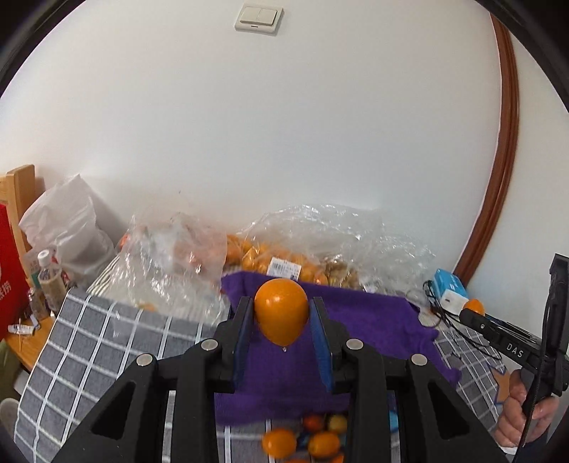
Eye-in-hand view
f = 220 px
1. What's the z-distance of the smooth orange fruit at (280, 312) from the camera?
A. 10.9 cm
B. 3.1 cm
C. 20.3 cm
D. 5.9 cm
A
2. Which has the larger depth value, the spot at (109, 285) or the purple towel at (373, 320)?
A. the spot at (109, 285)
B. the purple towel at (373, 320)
B
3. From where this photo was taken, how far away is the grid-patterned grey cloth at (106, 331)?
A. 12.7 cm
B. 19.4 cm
B
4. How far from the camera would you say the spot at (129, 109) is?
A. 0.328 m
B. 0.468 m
A
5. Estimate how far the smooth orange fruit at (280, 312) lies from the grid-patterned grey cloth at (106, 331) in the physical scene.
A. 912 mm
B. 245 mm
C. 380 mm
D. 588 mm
B
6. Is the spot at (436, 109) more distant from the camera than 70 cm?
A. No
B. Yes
A
